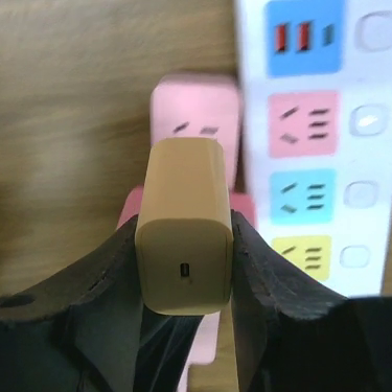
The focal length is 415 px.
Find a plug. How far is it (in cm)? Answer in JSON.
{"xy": [185, 219], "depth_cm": 10.9}
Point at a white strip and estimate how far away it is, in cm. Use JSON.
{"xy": [326, 125], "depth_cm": 20.0}
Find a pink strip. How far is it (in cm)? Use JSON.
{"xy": [196, 105], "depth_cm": 20.1}
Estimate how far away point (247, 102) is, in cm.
19.8
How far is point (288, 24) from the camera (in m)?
0.179
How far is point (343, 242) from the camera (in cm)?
23.2
